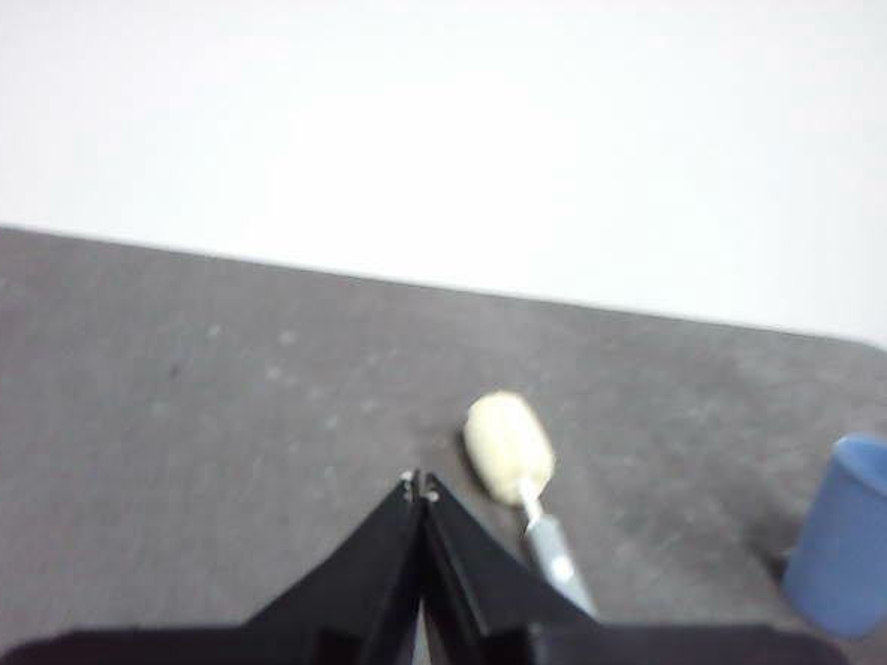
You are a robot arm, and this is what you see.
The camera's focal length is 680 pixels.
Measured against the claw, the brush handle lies right.
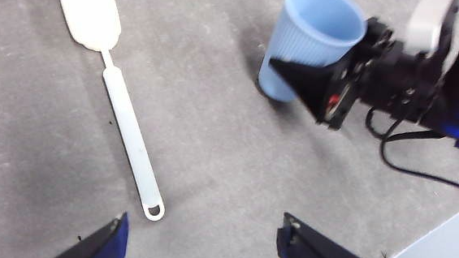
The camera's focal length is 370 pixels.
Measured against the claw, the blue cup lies right.
